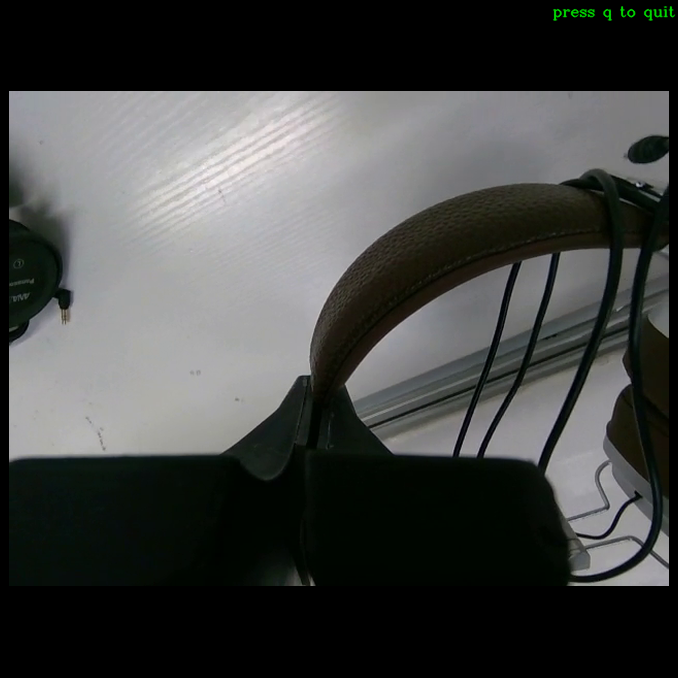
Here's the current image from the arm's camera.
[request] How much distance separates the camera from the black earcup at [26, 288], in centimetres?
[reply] 25.7
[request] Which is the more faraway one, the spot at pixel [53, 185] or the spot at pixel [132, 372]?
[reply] spot at pixel [132, 372]
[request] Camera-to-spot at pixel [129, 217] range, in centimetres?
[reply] 26.5
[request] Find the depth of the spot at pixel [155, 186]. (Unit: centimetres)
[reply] 25.5
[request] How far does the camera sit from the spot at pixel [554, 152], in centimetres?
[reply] 23.7
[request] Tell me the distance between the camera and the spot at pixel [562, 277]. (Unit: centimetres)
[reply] 27.4
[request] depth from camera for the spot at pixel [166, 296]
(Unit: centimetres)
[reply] 29.2
